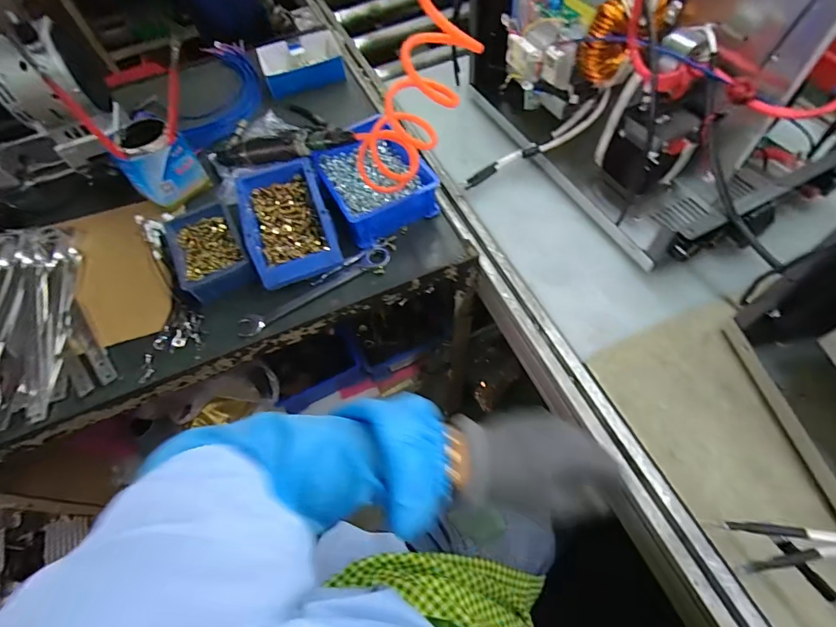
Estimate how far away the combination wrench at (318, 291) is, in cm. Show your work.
Edge pixels: (238, 329), (391, 252)
True span across the view: about 24.3 cm
Span in the image = sqrt((391 - 238)^2 + (329 - 252)^2) = 171 px
Focal length: about 410 px
Depth = focal length * true span / span in the image = 410 * 24.3 / 171 = 58.3 cm
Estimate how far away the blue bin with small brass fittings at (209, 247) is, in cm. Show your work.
Edge pixels: (185, 213), (222, 295)
True span across the view: about 13.1 cm
Span in the image = sqrt((222 - 185)^2 + (295 - 213)^2) = 90 px
Depth = focal length * true span / span in the image = 410 * 13.1 / 90 = 59.7 cm
